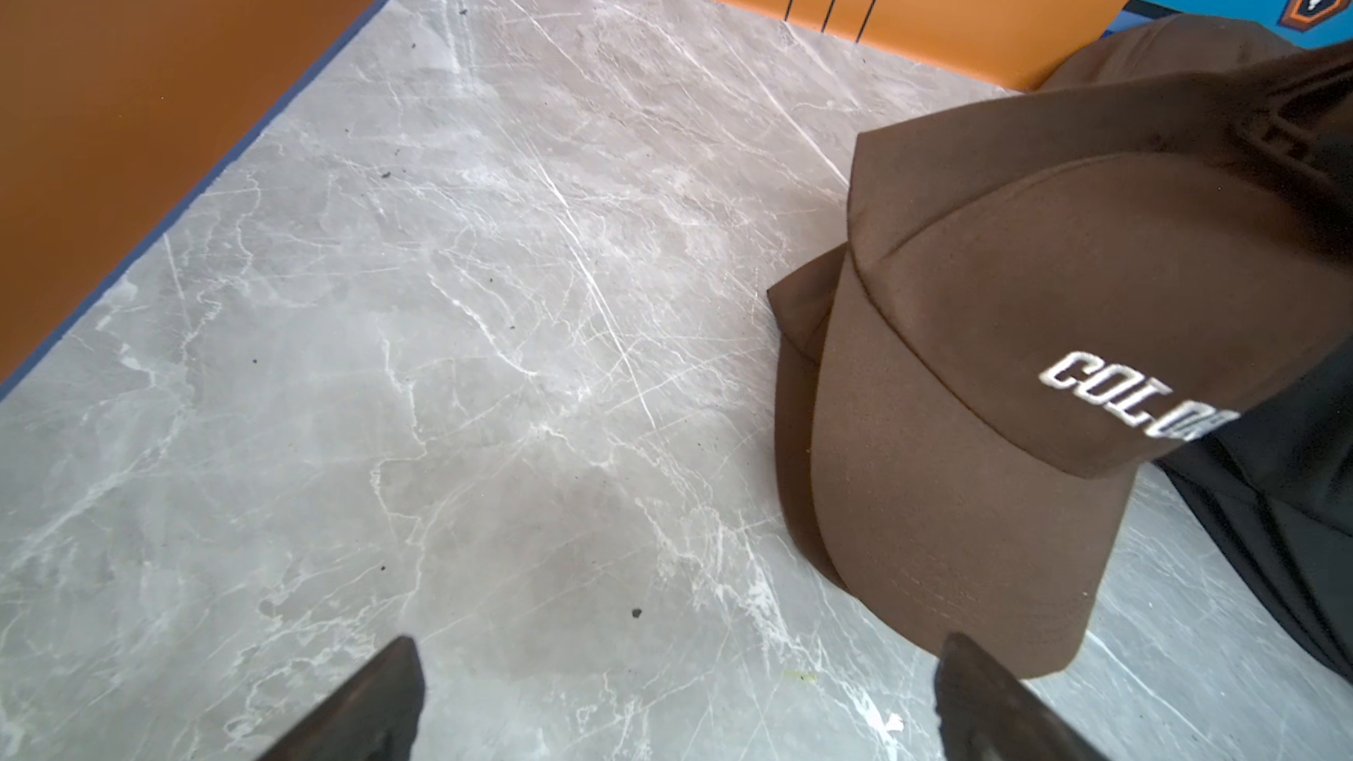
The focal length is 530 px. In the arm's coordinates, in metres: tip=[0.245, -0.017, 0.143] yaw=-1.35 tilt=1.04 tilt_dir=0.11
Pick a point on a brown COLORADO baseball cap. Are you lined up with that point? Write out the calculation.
Brown COLORADO baseball cap: at (1085, 281)
Spot straight below the gripper: (625, 694)
Gap right in the image ≈ 0.135 m
Gap up in the image ≈ 0.106 m
Image right, in the arm's axes = (cos(yaw), sin(yaw)) = (cos(-1.35), sin(-1.35)) = (0.219, -0.976)
Image up, in the arm's axes = (-sin(yaw), cos(yaw)) = (0.976, 0.219)
Move = gap right × image right + gap up × image up = 0.135 × (0.219, -0.976) + 0.106 × (0.976, 0.219) = (0.133, -0.109) m
New position = tip + move = (0.245, -0.017) + (0.133, -0.109) = (0.378, -0.126) m
Distance to move = √(0.133² + (-0.109)²) = 0.172 m
Lined up (within 0.02 m)? 0.172 ≥ 0.02, so no
